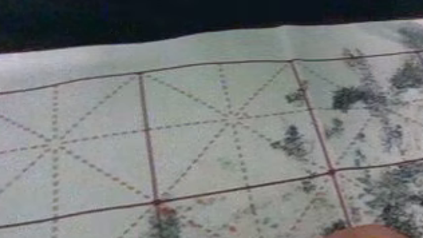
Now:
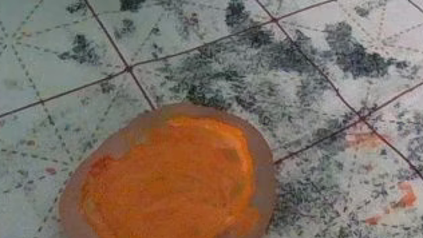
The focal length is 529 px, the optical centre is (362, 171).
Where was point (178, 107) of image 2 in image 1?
[375, 230]
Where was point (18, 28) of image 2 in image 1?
[241, 108]
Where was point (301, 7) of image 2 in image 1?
out of view
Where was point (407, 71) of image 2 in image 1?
out of view
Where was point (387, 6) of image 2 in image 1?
out of view
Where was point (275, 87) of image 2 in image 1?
out of view
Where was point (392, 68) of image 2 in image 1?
out of view
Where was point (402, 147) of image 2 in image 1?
out of view
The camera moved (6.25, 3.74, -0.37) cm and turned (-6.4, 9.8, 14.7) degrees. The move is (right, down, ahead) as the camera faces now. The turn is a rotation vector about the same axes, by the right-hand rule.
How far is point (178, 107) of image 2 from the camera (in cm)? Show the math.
In image 1: (375, 230)
Lens distortion: small
With the camera's turn undone = (375, 230) rotated by (6.4, -9.8, -14.7) degrees = (292, 178)
Disparity in x = 292 - 178 = 114 px
Pixels from centre = 292 - 362 = -70 px
Depth = (focal length * move right - pixels from centre * move ahead) / disparity = (529 * 6.25 - (-70) * (-0.37)) / 114 = (3306.25 - 25.9) / 114 = 3280.35 / 114 = 28.8 cm
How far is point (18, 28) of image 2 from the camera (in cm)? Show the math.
In image 1: (241, 108)
Lens distortion: too large to triangulate
Estimated depth ~ 31.2 cm
